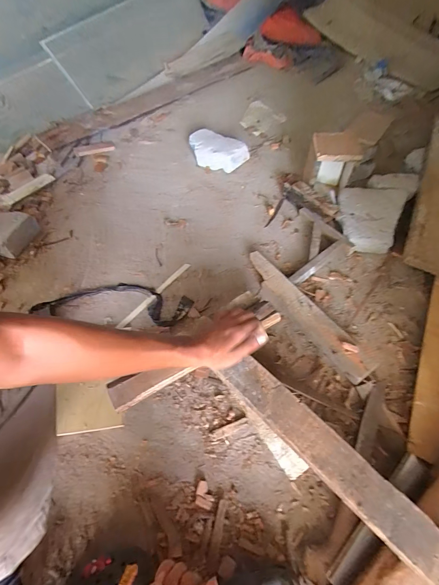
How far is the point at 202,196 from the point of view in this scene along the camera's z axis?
0.983 meters

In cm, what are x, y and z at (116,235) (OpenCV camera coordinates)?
(-32.8, -18.2, 91.6)

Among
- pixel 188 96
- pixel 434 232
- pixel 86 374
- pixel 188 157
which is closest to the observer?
pixel 86 374

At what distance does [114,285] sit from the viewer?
31.22 inches

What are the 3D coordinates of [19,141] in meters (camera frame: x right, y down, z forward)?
(-0.772, -0.583, 1.113)

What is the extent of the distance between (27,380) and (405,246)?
821 mm

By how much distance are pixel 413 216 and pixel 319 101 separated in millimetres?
708

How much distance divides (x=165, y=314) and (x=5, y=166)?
90.5 cm

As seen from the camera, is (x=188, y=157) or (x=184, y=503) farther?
(x=188, y=157)

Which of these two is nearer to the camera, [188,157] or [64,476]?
[64,476]

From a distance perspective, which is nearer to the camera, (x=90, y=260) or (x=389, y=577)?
(x=389, y=577)

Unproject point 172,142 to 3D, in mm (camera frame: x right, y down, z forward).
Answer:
(-189, -601, 1154)

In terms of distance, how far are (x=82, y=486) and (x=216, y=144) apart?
104.8 cm

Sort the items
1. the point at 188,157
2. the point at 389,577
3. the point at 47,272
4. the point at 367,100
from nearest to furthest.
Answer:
the point at 389,577 → the point at 47,272 → the point at 188,157 → the point at 367,100

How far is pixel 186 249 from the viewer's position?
2.795 ft

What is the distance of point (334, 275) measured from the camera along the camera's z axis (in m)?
0.778

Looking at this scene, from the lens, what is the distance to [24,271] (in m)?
0.853

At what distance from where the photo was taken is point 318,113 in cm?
113.1

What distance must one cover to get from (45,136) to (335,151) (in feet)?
3.603

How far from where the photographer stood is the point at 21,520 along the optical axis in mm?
406

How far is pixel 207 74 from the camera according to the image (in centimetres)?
142.6

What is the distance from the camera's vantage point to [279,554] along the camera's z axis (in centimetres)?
47.9

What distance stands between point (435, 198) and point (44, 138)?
54.84 inches
